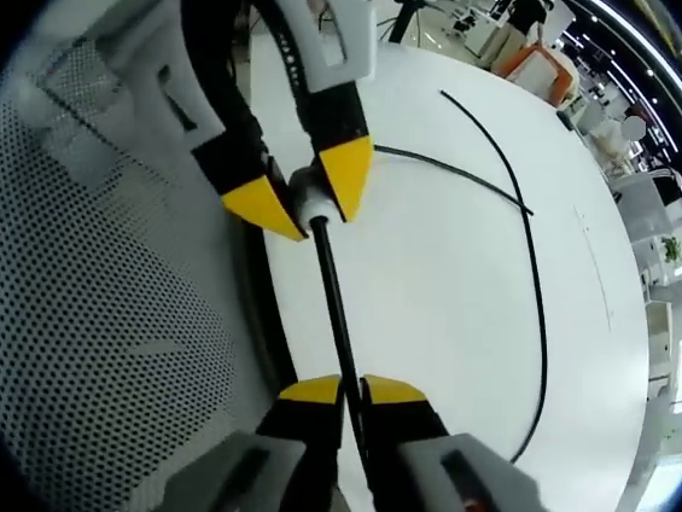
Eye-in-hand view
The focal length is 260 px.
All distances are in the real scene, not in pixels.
Operator: Please compute the straight-line distance between point (423, 380) and point (534, 413).
Robot: It comes to 17.9 centimetres.
Operator: Nearer to camera: point (401, 52), or point (560, 271)?
Robot: Point (560, 271), it seems.
Operator: how far away is point (360, 152) from the camera in this shot
Robot: About 9.1 centimetres from the camera.
Operator: Straight-line distance, point (360, 152) to point (560, 271)?
Robot: They're about 37.2 centimetres apart.
Operator: Seen from the camera, which is farther off, point (534, 413) or point (313, 57)?
Robot: Farther: point (534, 413)
Operator: Distance from camera to point (423, 380): does it exceed 30 centimetres?
Robot: Nope
